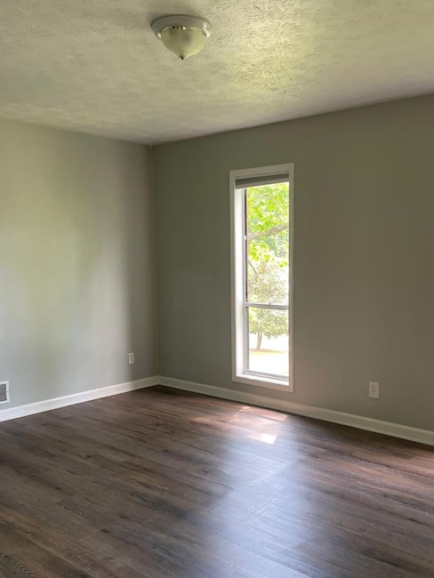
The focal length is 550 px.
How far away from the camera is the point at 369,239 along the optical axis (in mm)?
4241

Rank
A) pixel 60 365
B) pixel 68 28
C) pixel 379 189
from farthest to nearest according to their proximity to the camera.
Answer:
pixel 60 365 > pixel 379 189 > pixel 68 28

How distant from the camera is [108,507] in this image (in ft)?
9.96

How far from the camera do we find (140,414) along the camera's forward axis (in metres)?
4.83

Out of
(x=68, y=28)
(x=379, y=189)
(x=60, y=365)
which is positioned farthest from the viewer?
(x=60, y=365)

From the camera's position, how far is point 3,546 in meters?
2.64

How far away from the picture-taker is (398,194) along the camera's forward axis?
13.4 feet

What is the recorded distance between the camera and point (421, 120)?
3.94 m

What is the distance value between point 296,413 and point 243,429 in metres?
0.62

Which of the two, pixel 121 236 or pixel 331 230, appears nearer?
pixel 331 230

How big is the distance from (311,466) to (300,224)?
6.70 feet

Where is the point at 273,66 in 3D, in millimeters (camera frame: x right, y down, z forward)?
(333, -1302, 3286)

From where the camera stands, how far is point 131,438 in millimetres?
4191

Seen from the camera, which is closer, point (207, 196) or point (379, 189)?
point (379, 189)

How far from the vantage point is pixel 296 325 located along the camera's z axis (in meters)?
4.72

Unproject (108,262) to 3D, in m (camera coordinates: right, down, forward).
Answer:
(-1.08, -0.26, 5.50)

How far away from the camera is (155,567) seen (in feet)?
7.94

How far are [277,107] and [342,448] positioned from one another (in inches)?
103

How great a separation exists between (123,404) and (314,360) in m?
1.89

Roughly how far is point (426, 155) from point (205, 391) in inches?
119

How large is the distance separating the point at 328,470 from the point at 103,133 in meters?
3.63

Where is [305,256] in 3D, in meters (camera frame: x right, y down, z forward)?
(0.75, -0.27, 4.64)
